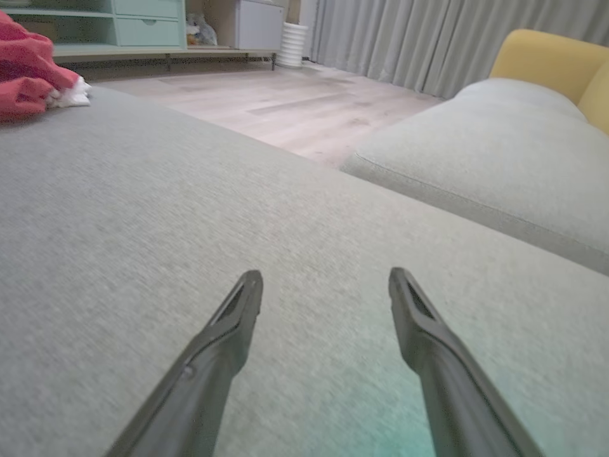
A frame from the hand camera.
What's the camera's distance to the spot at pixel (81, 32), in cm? about 189.1 centimeters
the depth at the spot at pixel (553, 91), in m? about 1.849 meters
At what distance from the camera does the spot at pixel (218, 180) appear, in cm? about 23.9 centimeters
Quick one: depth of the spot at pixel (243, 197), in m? about 0.221 meters
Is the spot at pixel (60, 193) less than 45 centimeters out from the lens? yes
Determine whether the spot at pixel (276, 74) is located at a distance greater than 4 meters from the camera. no
